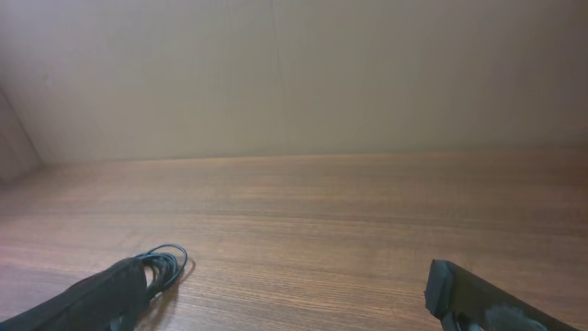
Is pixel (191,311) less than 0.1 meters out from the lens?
No
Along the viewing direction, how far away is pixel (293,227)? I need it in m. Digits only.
0.431
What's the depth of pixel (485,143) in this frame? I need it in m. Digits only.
0.561
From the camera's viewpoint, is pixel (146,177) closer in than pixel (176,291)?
No
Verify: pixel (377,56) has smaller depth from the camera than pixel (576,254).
No
